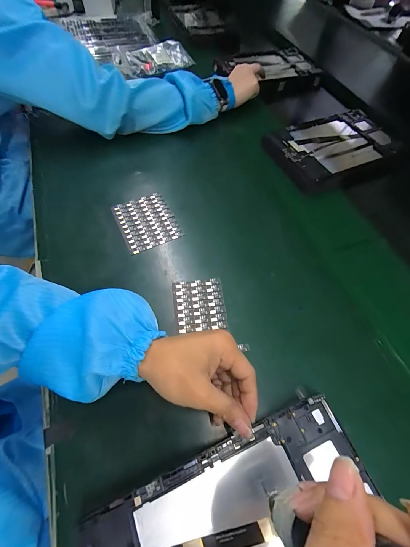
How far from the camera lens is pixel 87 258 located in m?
0.358

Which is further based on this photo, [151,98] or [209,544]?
[151,98]

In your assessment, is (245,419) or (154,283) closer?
(245,419)

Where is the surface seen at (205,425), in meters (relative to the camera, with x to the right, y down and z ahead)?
(0.001, 0.160, 0.268)

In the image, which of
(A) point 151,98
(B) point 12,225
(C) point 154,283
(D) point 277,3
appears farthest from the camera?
(D) point 277,3

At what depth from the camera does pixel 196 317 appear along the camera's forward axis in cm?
32.1

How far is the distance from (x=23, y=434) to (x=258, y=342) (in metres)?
0.308

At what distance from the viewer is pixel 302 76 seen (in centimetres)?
66.1

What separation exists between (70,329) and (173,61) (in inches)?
29.21

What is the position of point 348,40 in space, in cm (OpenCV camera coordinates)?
(57.6, -93.5, 102.5)

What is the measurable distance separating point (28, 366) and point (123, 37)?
3.103 ft

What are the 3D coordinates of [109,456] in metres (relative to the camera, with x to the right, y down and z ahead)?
(-0.093, 0.179, 0.251)

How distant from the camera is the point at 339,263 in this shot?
1.260 feet

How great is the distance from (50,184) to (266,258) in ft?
1.252

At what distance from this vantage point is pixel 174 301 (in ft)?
1.084

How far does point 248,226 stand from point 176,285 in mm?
152

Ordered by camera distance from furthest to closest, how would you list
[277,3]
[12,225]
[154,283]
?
1. [277,3]
2. [12,225]
3. [154,283]

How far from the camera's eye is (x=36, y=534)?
0.804 ft

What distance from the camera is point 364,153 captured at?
486 mm

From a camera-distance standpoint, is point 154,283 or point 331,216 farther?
point 331,216

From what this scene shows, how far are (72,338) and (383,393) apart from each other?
33.2 centimetres

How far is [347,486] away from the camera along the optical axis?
0.117 meters

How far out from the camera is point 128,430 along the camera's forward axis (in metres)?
0.265
